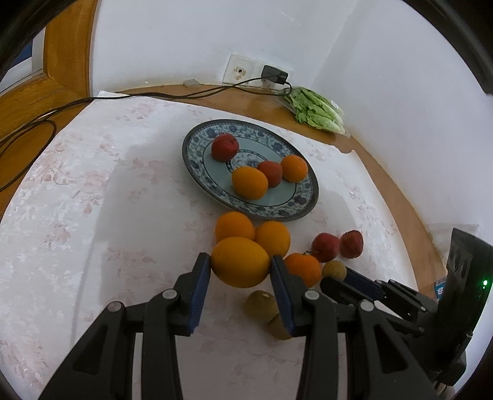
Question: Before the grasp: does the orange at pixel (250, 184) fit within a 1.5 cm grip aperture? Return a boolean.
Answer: false

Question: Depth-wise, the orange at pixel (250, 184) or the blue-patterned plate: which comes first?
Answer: Closer: the orange

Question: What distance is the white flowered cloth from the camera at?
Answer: Around 13.7 cm.

